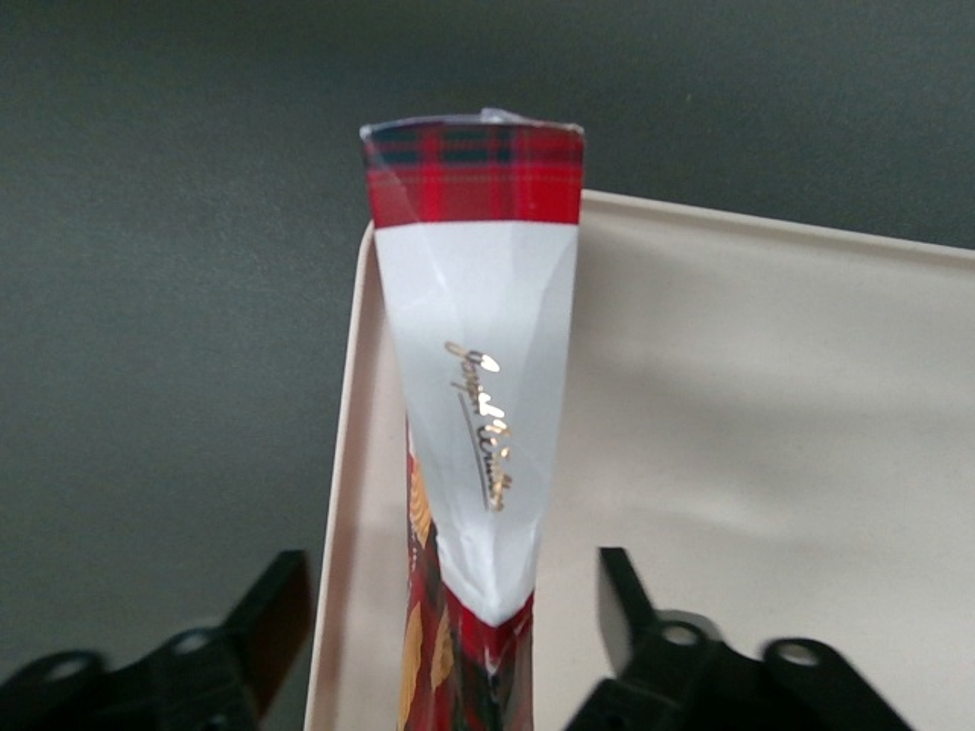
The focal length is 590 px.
Your fingertips get to the red cookie box near (476,390) if you move the hand 0.009 metres right, 0.058 metres up and 0.050 metres back.
